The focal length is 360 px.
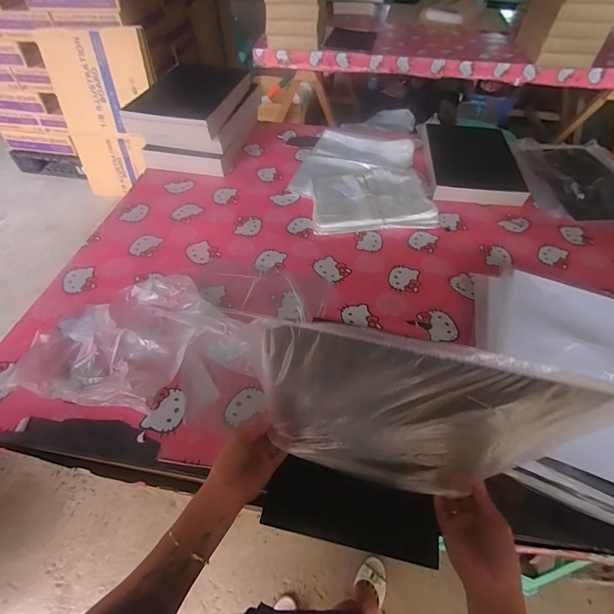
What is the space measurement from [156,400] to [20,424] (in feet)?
0.734

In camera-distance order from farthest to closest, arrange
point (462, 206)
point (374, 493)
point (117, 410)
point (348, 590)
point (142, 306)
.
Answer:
1. point (348, 590)
2. point (462, 206)
3. point (142, 306)
4. point (117, 410)
5. point (374, 493)

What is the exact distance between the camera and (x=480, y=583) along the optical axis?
39.4cm

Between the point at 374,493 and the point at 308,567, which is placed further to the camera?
the point at 308,567

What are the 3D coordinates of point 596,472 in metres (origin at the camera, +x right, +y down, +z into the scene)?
(0.440, 0.252, 0.540)

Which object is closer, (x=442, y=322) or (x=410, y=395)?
(x=410, y=395)

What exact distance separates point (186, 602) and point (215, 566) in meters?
0.122

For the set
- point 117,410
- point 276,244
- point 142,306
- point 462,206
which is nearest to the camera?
point 117,410

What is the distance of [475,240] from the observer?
0.944 metres

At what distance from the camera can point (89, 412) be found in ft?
2.055

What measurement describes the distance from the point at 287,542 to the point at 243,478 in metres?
1.038

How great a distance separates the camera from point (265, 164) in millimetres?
1195

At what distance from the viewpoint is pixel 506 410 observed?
0.282 m

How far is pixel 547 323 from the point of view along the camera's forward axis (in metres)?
0.678

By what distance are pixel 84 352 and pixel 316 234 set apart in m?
0.593

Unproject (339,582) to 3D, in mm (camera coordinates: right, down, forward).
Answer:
(112, 940, 1214)

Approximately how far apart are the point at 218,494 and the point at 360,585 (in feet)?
3.387

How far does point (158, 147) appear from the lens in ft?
3.791

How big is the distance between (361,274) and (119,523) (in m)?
1.318

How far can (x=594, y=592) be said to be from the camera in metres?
1.198

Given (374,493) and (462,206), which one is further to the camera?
(462,206)

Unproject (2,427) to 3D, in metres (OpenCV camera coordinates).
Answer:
(-0.516, 0.204, 0.602)

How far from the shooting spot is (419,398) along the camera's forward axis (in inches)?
12.08
